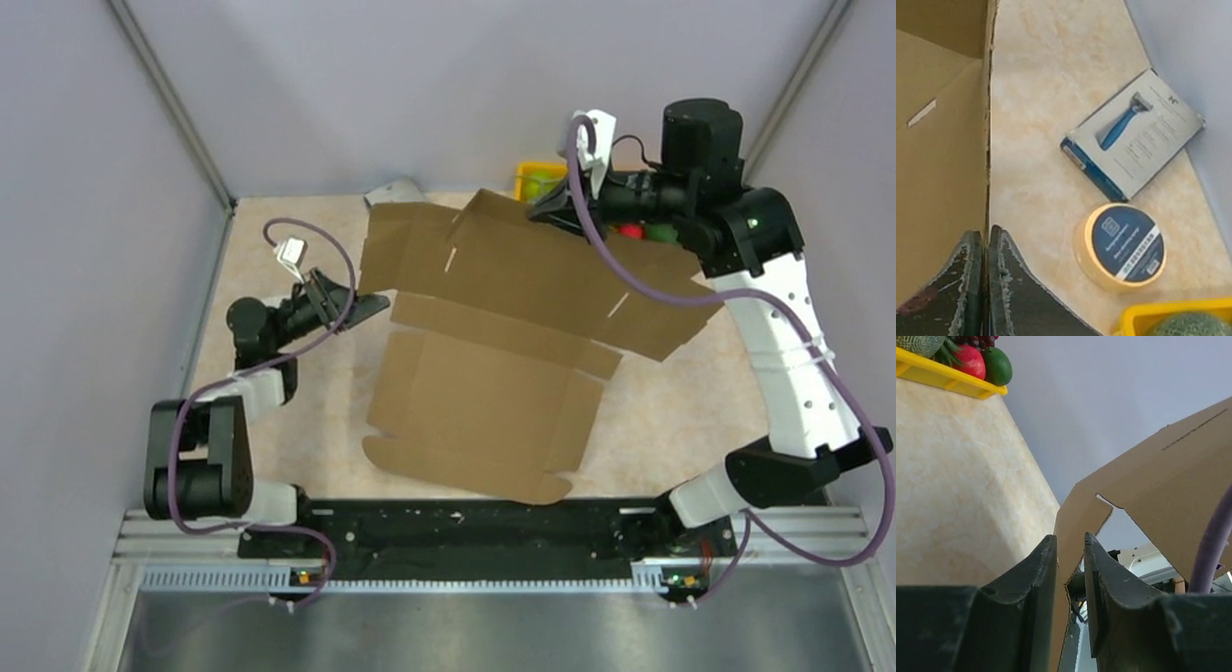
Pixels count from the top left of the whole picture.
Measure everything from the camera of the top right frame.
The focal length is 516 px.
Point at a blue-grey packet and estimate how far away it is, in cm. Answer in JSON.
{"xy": [1132, 134], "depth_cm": 68.4}
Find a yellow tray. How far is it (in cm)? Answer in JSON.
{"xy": [1214, 309], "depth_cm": 58.1}
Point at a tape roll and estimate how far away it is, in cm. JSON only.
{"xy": [1122, 244], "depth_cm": 60.8}
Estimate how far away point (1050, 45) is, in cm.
75.6
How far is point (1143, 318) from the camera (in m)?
0.557
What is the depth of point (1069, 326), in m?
0.083
